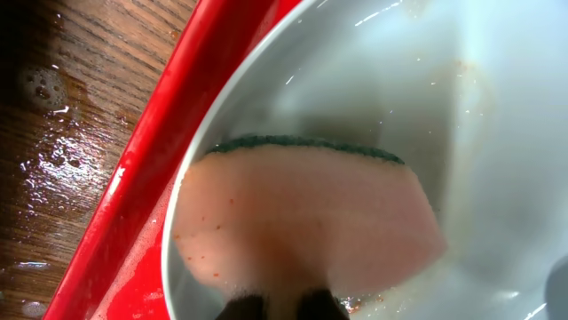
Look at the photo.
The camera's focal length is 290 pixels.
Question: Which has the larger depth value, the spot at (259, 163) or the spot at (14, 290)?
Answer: the spot at (14, 290)

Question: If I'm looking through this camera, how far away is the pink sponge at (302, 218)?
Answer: 0.070 metres

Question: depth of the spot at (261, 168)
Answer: 0.072 metres

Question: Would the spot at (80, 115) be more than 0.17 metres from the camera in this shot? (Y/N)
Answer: N

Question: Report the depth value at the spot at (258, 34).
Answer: 0.071 metres

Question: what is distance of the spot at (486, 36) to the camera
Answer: 0.077 metres

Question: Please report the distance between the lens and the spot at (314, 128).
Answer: 0.083 metres

